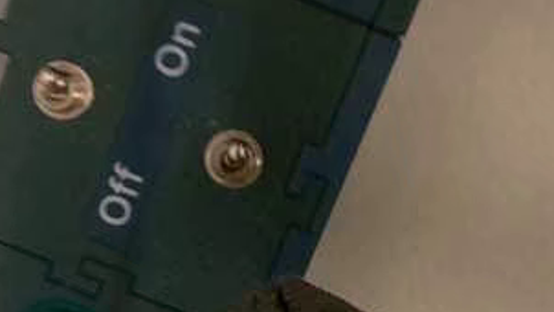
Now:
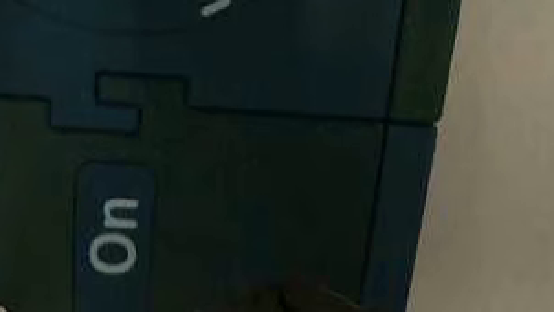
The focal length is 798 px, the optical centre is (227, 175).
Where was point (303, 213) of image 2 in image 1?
[301, 72]
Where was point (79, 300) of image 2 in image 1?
[138, 85]
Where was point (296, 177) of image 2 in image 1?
[303, 45]
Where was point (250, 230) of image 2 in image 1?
[264, 73]
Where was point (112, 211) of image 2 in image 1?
[181, 31]
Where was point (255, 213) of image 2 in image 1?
[271, 62]
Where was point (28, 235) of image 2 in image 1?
[122, 31]
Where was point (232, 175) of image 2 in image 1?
[263, 31]
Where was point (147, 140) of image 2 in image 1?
out of view
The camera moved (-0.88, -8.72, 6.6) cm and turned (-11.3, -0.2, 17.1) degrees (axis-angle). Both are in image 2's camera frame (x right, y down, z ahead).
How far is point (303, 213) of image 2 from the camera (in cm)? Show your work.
In image 1: (301, 72)
Lens distortion: small
Without the rotation = (301, 72) rotated by (11.3, 0.2, -17.1) degrees = (248, -111)
Disparity in y = -111 - 213 = -324 px
Pixels from centre = -111 - 175 = -286 px
Depth = (focal length * move down - pixels from centre * move ahead) / disparity = (798 * (-8.72) - (-286) * 6.6) / (-324) = (-6958.56 - (-1887.6)) / (-324) = -5070.96 / (-324) = 15.7 cm
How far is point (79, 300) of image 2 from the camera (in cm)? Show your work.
In image 1: (138, 85)
Lens distortion: small
Without the rotation = (138, 85) rotated by (11.3, 0.2, -17.1) degrees = (90, -46)
Disparity in y = -46 - 300 = -346 px
Pixels from centre = -46 - 175 = -221 px
Depth = (focal length * move down - pixels from centre * move ahead) / disparity = (798 * (-8.72) - (-221) * 6.6) / (-346) = (-6958.56 - (-1458.6)) / (-346) = -5499.96 / (-346) = 15.9 cm
